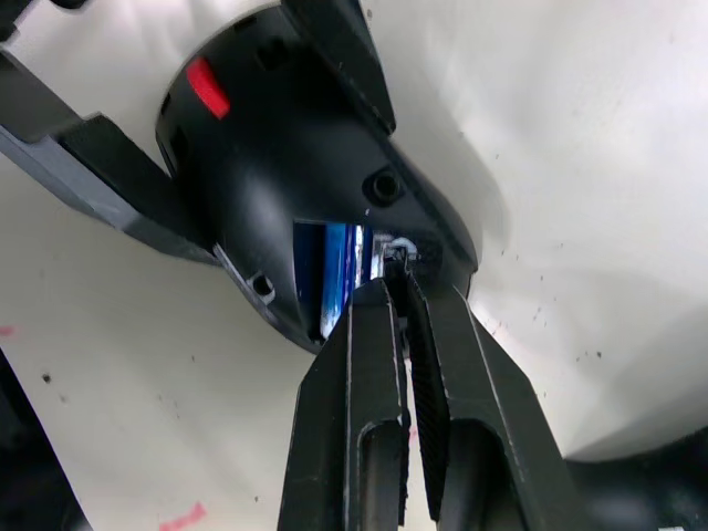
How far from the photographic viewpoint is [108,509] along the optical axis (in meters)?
0.16

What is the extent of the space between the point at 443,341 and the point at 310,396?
0.02m

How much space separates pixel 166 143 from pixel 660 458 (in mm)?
171

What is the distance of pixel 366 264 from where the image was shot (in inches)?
4.44

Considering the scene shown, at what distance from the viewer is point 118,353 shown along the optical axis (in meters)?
0.16

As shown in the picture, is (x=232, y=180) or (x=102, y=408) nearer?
(x=232, y=180)

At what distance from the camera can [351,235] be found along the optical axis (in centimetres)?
11.1

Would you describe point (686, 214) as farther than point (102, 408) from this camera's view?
No

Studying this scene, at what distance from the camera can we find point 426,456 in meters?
0.07

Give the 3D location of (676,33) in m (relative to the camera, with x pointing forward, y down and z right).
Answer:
(0.112, -0.061, 0.086)

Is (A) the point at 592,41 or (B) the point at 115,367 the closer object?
(A) the point at 592,41

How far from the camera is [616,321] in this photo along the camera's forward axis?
0.12 metres

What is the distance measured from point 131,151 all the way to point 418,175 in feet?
0.26

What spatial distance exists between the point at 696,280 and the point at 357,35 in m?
0.11

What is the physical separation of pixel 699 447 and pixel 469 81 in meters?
0.12

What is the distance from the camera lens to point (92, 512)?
0.523 ft

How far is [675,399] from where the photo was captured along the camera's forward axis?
0.405 ft

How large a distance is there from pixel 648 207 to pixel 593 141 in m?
0.02

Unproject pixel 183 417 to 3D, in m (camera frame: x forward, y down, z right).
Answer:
(0.155, 0.055, -0.061)

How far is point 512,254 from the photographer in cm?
12.7

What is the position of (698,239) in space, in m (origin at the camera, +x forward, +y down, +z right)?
(0.117, -0.007, 0.096)
